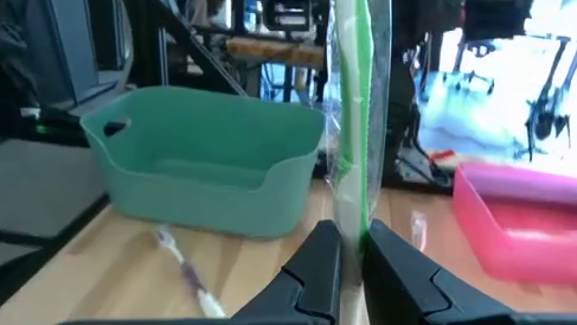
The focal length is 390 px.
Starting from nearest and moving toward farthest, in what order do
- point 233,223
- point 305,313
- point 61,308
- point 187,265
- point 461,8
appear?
point 305,313
point 461,8
point 61,308
point 187,265
point 233,223

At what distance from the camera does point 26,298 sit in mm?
370

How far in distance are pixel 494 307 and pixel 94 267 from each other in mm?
430

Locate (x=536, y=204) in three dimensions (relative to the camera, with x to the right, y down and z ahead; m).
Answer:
(0.385, 0.065, 0.564)

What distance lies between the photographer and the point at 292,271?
0.243 ft

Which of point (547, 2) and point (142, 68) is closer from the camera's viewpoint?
point (142, 68)

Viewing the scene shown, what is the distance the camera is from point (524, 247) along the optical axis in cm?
40.4

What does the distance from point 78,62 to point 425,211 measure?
132.97 inches

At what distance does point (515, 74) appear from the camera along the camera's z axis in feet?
12.33

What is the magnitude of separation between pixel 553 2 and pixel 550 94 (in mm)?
971

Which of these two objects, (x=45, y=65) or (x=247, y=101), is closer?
(x=247, y=101)

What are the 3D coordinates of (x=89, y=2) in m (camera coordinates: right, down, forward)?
(-1.571, -1.264, 3.227)

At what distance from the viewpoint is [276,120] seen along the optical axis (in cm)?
56.0

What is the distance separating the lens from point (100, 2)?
330.6cm

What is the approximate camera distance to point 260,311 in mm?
60

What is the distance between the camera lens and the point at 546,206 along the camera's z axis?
563 mm

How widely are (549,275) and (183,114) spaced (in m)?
0.53

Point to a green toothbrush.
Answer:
[352,106]
